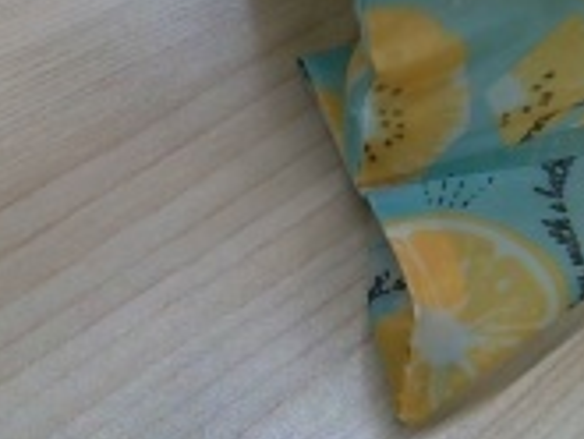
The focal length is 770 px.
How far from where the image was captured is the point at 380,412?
6.02 inches

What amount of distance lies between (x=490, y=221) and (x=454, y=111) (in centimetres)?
2.4

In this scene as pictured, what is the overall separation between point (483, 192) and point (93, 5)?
0.386ft

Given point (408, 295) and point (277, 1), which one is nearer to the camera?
point (408, 295)

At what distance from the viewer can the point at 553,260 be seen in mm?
155

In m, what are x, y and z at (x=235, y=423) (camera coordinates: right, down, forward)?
(-0.011, 0.039, 0.148)

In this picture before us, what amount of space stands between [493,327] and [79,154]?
10.0cm

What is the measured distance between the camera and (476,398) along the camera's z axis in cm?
15.6

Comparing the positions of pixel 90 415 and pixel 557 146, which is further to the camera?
pixel 557 146

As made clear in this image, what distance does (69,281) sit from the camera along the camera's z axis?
0.161m

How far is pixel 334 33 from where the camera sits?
0.211m

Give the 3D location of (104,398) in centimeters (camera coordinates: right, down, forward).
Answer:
(-3.7, 3.5, 14.8)

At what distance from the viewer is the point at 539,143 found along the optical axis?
17.4 cm

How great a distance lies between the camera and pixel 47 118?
186 millimetres

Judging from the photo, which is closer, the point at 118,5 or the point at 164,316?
the point at 164,316

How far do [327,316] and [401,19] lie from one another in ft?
0.202

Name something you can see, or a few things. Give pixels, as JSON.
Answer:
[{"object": "fruit-print cloth", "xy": [557, 61]}]

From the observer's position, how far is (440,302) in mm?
144
